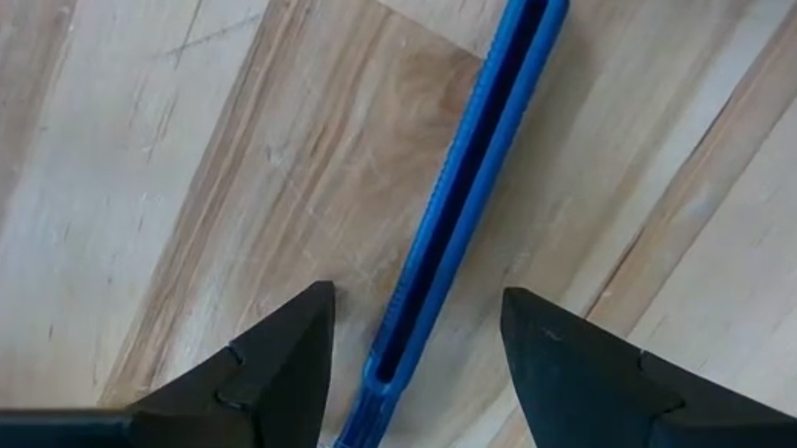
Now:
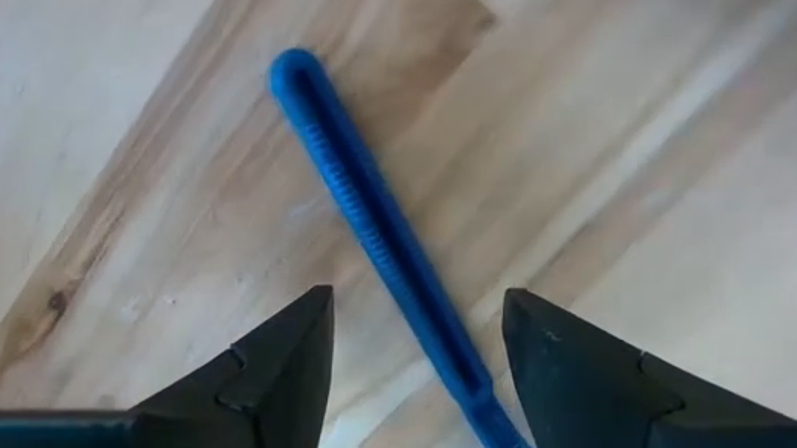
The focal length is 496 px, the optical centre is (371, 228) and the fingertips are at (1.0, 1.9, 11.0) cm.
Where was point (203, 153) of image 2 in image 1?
[237, 252]
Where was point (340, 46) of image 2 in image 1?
[345, 126]
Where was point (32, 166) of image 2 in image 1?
[86, 294]
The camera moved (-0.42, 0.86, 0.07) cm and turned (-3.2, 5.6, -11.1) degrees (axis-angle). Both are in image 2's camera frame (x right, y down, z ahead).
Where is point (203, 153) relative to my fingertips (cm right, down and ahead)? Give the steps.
Match in image 1: (237, 252)
Lens distortion: small
With the camera's turn undone = (237, 252) rotated by (3.2, -5.6, 11.1) degrees = (184, 193)
Disparity in y = 193 - 153 = 40 px
Pixels from centre = 193 - 228 = -35 px
Depth = (focal length * move down - pixels from centre * move ahead) / disparity = (496 * 0.86 - (-35) * 0.07) / 40 = (426.56 - (-2.45)) / 40 = 429.01 / 40 = 10.7 cm
Right of the camera = (x - centre x) * depth / focal length = (203 - 371) * 10.7 / 496 = -3.6 cm
Down from the camera = (y - centre y) * depth / focal length = (153 - 228) * 10.7 / 496 = -1.6 cm
Offset = (right, down, depth) - fingertips = (-3.6, -1.6, 10.7) - (1.0, 1.9, 11.0) = (-4.6, -3.5, -0.3) cm
Between the fingers? no
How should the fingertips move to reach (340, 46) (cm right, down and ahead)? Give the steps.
Match in image 1: (345, 126)
Lens distortion: small
With the camera's turn undone = (345, 126) rotated by (3.2, -5.6, 11.1) degrees = (319, 88)
Disparity in y = 88 - 46 = 42 px
Pixels from centre = 88 - 228 = -140 px
Depth = (focal length * move down - pixels from centre * move ahead) / disparity = (496 * 0.86 - (-140) * 0.07) / 42 = (426.56 - (-9.8)) / 42 = 436.36 / 42 = 10.4 cm
Right of the camera = (x - centre x) * depth / focal length = (340 - 371) * 10.4 / 496 = -0.7 cm
Down from the camera = (y - centre y) * depth / focal length = (46 - 228) * 10.4 / 496 = -3.8 cm
Offset = (right, down, depth) - fingertips = (-0.7, -3.8, 10.4) - (1.0, 1.9, 11.0) = (-1.7, -5.7, -0.6) cm
Between the fingers? no
